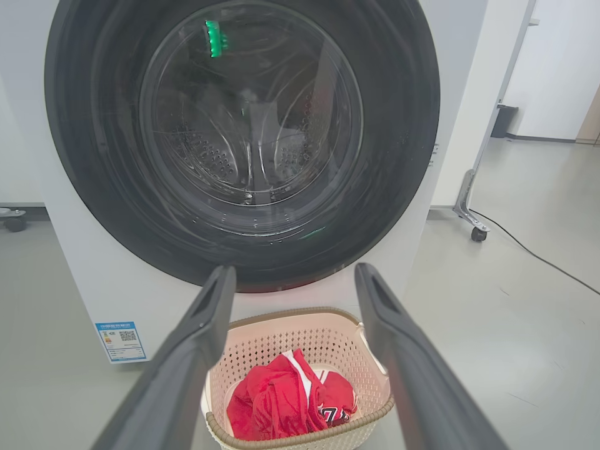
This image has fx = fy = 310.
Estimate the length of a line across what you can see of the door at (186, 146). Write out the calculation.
True size ~ 44.7 cm
Edge pixels: (55, 146), (431, 146)
Size in pixels = 431 - 55 = 376 px
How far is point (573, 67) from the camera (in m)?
2.522
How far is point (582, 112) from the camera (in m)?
2.720
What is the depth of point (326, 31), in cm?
34.8
